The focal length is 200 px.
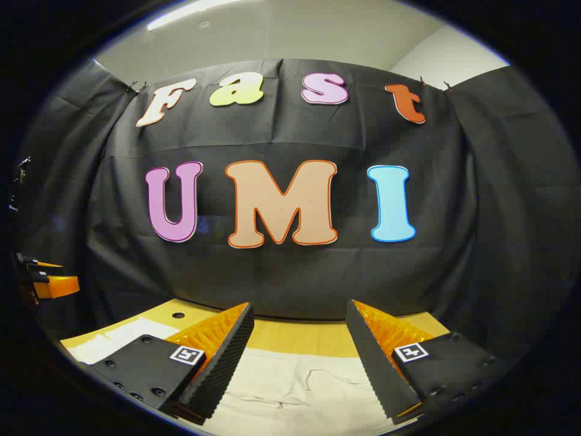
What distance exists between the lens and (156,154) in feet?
2.017

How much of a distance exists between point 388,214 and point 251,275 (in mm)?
533

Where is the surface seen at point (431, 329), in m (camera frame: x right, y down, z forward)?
(0.473, 0.427, 0.420)

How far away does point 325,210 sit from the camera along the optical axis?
2.053 feet

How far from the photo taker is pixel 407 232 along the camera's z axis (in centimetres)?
60.1

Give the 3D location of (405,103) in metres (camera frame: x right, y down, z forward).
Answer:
(0.533, -0.626, 0.647)

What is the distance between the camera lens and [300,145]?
631 millimetres

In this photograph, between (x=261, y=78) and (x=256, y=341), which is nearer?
(x=256, y=341)

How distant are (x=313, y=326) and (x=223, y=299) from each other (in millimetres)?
355

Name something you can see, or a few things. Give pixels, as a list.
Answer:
- trousers (298, 378)

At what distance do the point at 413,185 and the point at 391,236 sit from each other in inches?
9.38

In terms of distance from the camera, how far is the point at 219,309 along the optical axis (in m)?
0.677

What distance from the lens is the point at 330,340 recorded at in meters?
0.494

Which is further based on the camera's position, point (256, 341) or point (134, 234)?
point (134, 234)

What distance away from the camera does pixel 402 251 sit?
59.2 cm

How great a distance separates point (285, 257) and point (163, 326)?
0.549m

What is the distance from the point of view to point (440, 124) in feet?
2.035

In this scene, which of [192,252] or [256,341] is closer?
[256,341]
